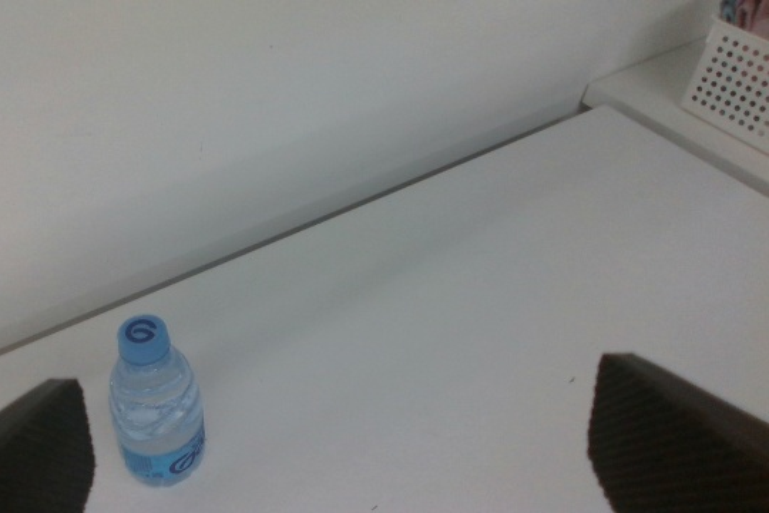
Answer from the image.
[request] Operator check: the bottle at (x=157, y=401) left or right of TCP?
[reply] From what I can see, left.
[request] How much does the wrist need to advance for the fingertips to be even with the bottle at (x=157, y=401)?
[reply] About 284 millimeters.
